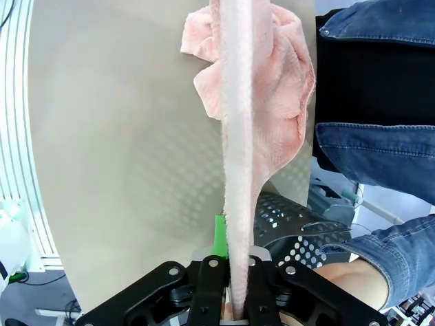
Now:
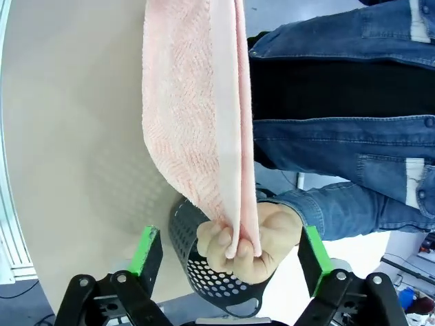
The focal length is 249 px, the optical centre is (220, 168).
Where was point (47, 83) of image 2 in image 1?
[74, 65]
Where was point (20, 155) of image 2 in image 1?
[44, 146]
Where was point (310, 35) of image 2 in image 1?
[395, 14]
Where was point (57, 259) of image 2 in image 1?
[85, 258]
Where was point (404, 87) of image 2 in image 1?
out of view
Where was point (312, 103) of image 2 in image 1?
[399, 102]
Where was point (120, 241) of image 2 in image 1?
[156, 245]
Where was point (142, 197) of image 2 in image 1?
[185, 199]
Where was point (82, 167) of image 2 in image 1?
[115, 162]
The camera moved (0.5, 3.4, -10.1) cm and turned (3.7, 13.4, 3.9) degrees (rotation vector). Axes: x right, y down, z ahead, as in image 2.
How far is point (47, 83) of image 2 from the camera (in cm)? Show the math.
Same point in image 1: (74, 65)
Lens distortion: too large to triangulate
Estimated depth ≈ 40.6 cm
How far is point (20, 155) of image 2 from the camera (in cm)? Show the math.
Same point in image 1: (44, 146)
Lens distortion: too large to triangulate
Estimated depth ≈ 40.3 cm
